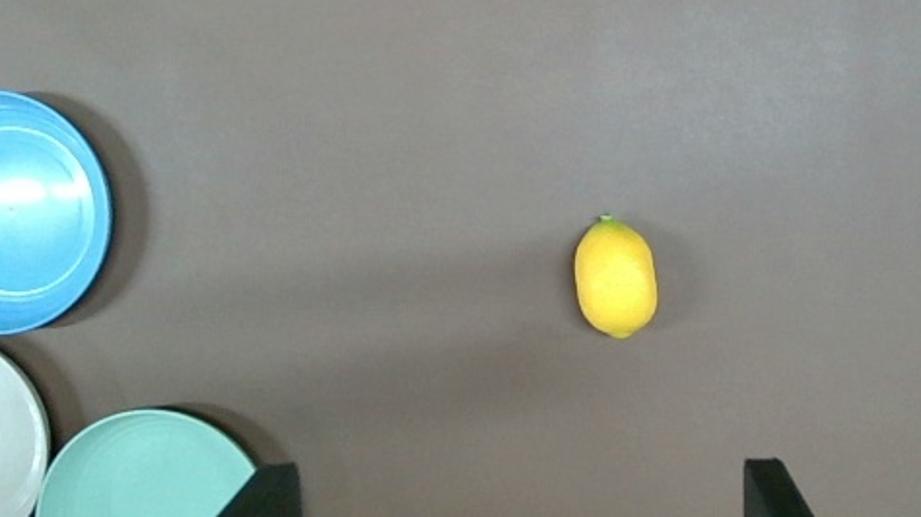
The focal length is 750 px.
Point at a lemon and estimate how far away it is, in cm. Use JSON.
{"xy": [614, 267], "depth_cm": 54.6}
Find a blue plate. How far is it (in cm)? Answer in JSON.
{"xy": [28, 185], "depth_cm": 61.4}
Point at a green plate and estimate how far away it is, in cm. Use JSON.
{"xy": [138, 484], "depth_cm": 62.6}
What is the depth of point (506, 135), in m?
0.599
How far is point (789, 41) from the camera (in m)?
0.582
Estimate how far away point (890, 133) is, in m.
0.582
